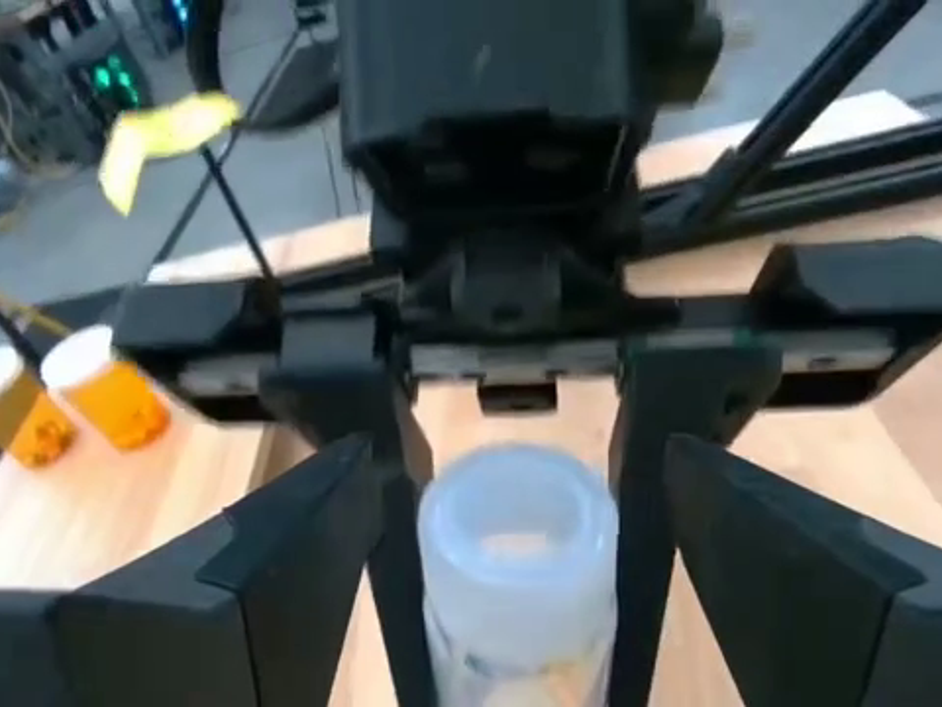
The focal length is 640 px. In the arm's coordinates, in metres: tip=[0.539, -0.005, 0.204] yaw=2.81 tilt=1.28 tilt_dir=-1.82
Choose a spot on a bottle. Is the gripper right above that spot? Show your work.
Bottle: at (519, 509)
Going straight down, the gripper lands at: (515, 471)
Offset right in the picture ≈ 0.000 m
Offset up in the picture ≈ -0.009 m
Picture right, in the arm's axes = (cos(yaw), sin(yaw)) = (cos(2.81), sin(2.81)) = (-0.946, 0.326)
Picture up, in the arm's axes = (-sin(yaw), cos(yaw)) = (-0.326, -0.946)
Move = offset right × picture right + offset up × picture up = 0.000 × (-0.946, 0.326) + (-0.009) × (-0.326, -0.946) = (0.003, 0.009) m
Goal = tip + move = (0.539, -0.005) + (0.003, 0.009) = (0.542, 0.004) m
Distance to move = √(0.003² + 0.009²) = 0.009 m
Lined up (within 0.02 m)? 0.009 < 0.02, so yes
